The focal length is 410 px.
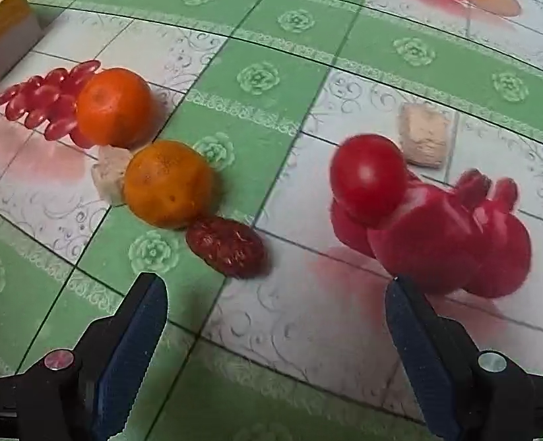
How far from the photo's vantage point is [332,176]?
0.144 meters

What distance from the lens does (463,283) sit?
0.139m

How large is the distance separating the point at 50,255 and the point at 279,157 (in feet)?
0.341

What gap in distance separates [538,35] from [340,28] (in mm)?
140

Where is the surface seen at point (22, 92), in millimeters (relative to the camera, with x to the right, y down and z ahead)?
(-142, -69, 190)

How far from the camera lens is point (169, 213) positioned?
135mm

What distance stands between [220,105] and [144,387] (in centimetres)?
12.3

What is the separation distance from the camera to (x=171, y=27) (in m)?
0.207

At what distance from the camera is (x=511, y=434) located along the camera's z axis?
56mm

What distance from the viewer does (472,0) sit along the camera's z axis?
218 mm

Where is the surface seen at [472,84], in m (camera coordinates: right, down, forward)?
(0.104, -0.068, 0.183)

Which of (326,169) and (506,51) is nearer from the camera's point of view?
(326,169)

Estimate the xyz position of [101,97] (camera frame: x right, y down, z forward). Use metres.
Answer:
(-0.069, -0.048, 0.147)

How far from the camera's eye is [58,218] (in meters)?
0.156

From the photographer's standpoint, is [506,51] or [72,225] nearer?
[72,225]

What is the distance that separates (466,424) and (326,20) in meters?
0.206

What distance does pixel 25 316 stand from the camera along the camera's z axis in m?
0.137

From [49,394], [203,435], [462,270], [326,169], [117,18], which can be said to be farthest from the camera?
[117,18]

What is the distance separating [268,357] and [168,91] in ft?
0.423

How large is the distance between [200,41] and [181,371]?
16.3cm

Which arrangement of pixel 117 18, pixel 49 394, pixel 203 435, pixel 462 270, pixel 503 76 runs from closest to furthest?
pixel 49 394 → pixel 203 435 → pixel 462 270 → pixel 503 76 → pixel 117 18

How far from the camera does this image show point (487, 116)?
17.4cm
